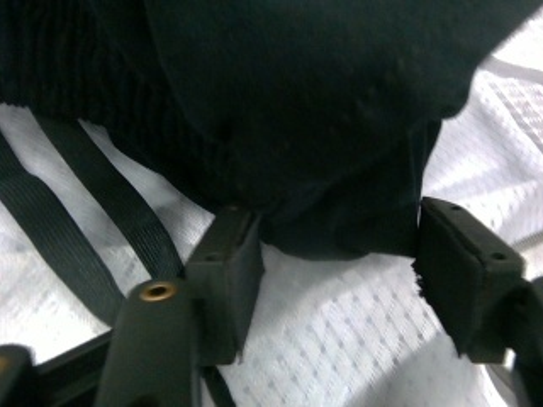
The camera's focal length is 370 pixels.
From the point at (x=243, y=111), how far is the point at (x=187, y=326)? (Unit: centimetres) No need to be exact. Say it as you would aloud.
five centimetres

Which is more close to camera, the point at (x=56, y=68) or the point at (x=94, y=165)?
the point at (x=56, y=68)

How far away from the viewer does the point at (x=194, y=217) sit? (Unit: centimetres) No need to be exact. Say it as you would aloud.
twelve centimetres

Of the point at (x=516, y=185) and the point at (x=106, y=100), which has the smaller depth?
the point at (x=106, y=100)

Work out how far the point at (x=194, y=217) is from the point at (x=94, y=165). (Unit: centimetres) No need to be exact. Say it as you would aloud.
four centimetres

